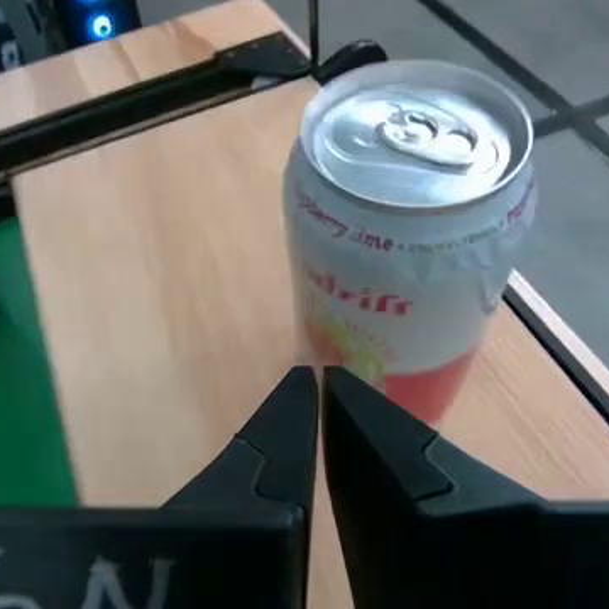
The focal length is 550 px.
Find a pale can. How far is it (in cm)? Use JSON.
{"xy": [408, 237], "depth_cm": 12.5}
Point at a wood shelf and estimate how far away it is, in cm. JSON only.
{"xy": [159, 305], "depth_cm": 25.7}
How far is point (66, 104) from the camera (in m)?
0.431
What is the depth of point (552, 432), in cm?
20.6
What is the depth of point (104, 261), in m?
0.277
